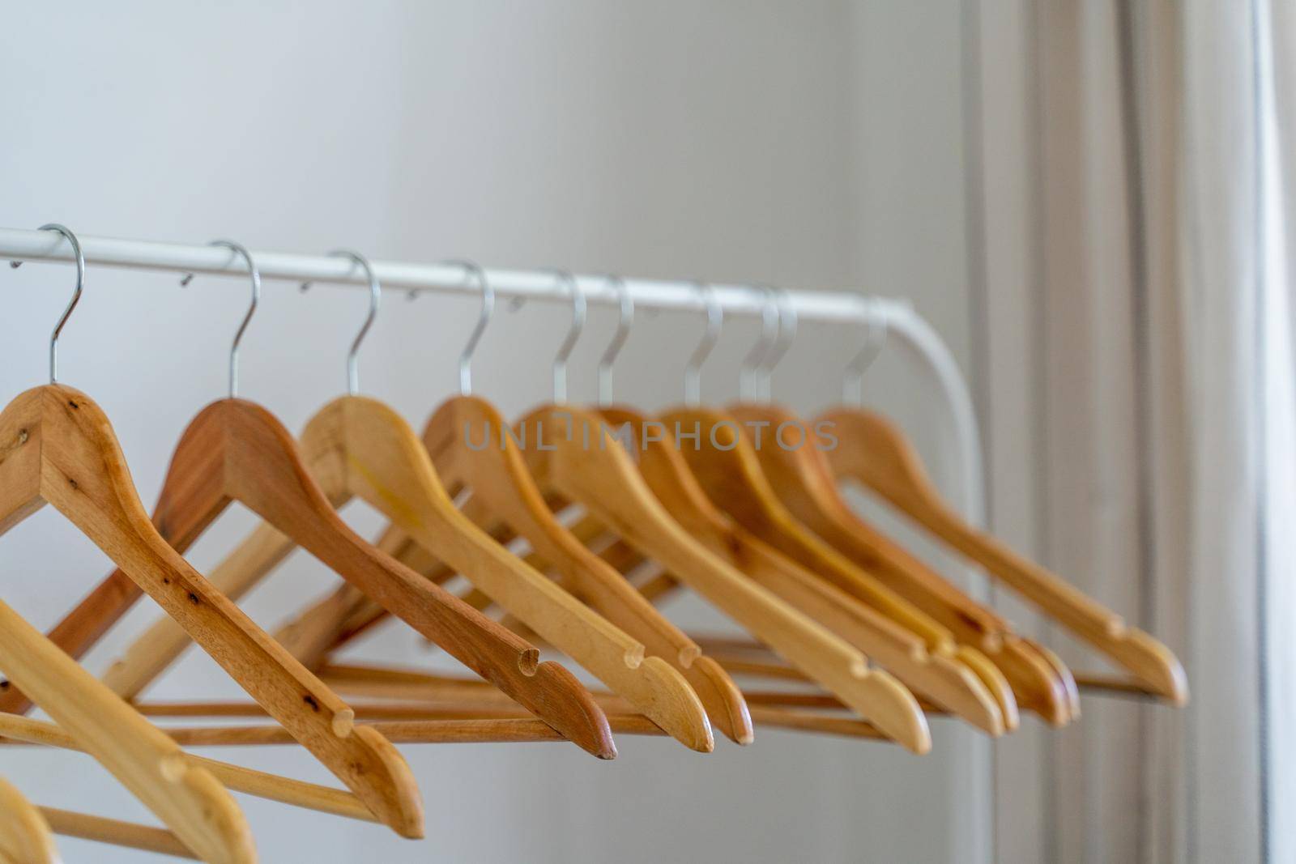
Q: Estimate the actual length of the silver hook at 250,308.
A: ~0.075 m
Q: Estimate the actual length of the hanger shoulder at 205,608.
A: ~0.229 m
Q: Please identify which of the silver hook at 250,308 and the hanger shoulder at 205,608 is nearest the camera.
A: the hanger shoulder
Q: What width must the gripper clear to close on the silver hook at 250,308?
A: ~0.039 m
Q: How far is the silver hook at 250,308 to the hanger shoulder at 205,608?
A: ~0.201 m
